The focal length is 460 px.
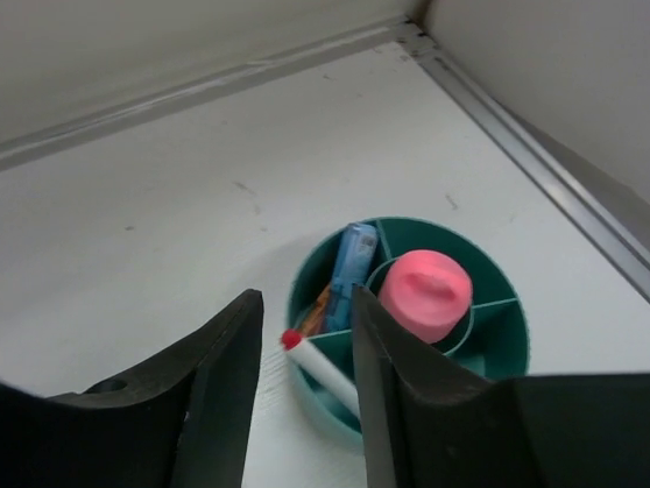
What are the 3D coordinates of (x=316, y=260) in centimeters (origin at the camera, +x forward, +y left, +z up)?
(30.2, 0.6, -1.1)

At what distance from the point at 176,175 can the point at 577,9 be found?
418 mm

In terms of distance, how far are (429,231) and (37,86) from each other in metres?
0.39

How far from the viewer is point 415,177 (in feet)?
1.49

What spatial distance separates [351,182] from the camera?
44.6cm

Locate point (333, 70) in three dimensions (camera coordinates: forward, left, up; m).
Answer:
(0.526, -0.010, 0.200)

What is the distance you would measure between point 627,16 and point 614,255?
217 millimetres

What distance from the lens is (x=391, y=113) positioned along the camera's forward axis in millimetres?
498

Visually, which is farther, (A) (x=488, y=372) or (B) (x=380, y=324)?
(A) (x=488, y=372)

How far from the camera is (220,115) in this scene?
1.563 ft

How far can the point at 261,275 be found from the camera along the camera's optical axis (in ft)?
1.27

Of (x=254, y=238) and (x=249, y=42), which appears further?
(x=249, y=42)

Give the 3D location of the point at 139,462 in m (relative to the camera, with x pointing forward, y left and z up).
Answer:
(0.054, 0.022, -0.026)

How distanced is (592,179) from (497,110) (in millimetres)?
131

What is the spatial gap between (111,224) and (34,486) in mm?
401

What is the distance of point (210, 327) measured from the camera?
0.355 ft

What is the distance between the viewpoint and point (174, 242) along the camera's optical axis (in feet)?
1.30

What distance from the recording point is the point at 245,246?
401 mm

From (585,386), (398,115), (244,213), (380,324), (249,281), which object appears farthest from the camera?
(398,115)

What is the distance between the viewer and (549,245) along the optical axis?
0.43 meters

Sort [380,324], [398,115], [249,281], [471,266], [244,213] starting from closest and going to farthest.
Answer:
[380,324] → [471,266] → [249,281] → [244,213] → [398,115]

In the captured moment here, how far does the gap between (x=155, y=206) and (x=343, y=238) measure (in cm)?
19.9

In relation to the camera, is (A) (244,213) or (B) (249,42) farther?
(B) (249,42)
